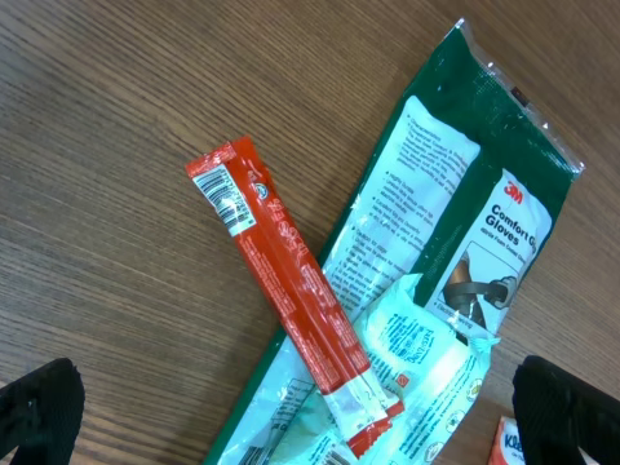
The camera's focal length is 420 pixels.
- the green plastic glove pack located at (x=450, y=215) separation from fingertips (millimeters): 165
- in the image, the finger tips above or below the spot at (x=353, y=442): above
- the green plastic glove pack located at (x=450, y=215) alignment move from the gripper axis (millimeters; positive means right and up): (82, -20)
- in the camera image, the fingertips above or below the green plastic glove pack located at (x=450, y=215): below
